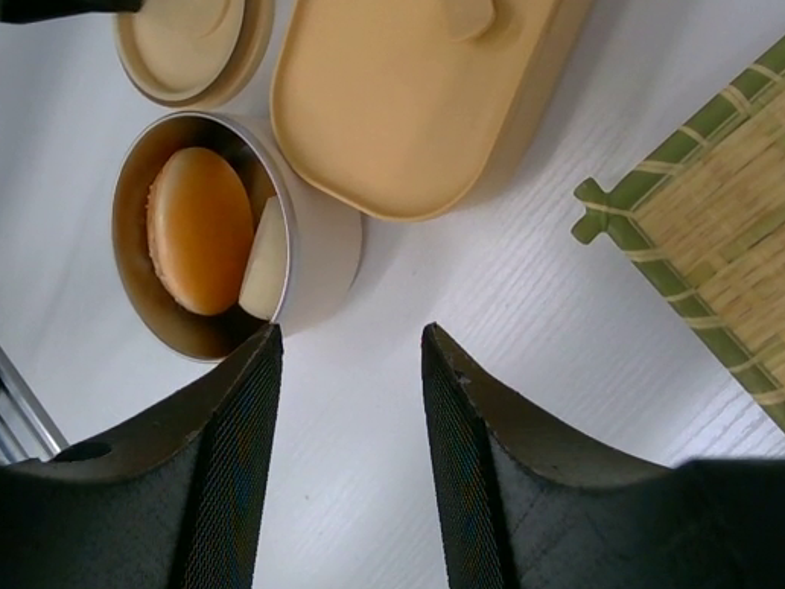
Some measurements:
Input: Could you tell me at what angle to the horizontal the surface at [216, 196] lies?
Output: 80°
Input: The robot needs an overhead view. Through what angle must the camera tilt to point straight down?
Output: 31°
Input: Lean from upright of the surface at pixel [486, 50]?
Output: 87°
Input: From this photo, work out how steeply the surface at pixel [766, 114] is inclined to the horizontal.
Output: 8°
